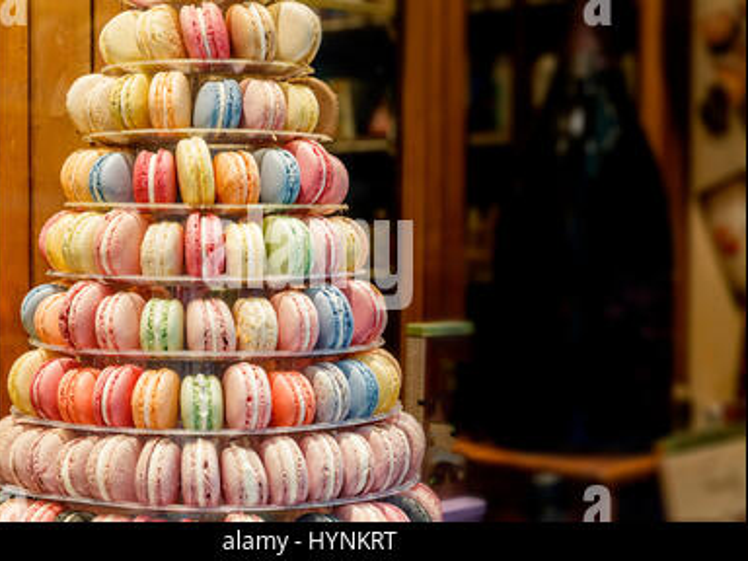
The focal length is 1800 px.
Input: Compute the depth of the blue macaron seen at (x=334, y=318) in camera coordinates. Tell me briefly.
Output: 47.4 in, roughly.
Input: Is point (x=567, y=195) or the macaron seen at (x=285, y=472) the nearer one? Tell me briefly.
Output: Point (x=567, y=195), it seems.
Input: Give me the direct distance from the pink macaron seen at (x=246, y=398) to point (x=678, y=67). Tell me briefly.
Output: About 15.2 in, straight-line.
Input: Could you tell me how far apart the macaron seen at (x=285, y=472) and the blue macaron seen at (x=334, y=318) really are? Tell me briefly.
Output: It comes to 4.3 in.
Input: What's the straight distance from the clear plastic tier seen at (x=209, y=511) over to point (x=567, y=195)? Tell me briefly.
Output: 13.0 in or so.
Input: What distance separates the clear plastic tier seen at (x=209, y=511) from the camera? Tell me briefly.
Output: 45.8 in, roughly.
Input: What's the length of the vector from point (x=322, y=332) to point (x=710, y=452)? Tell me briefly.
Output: About 13.1 in apart.
